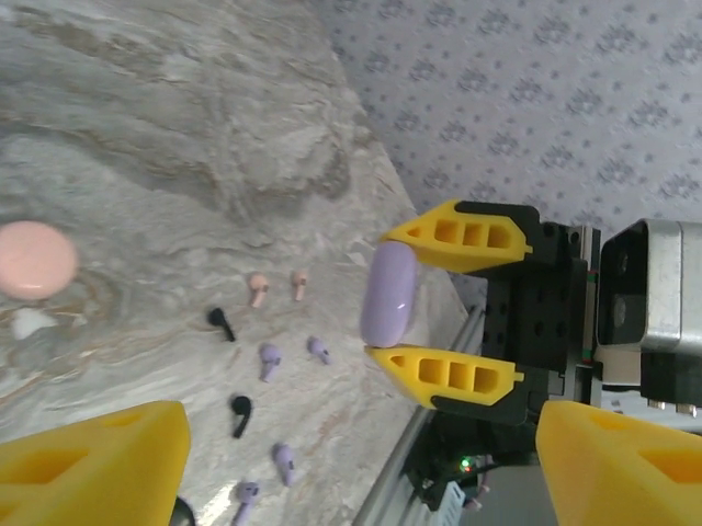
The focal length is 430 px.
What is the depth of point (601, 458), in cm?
7.3
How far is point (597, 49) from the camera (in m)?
0.595
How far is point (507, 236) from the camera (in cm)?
18.3
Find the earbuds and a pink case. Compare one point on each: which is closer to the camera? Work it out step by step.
Earbuds: at (269, 359), depth ≈ 39.1 cm
Pink case: at (33, 260), depth ≈ 25.7 cm
Depths: 25.7 < 39.1
Closer to the camera: pink case
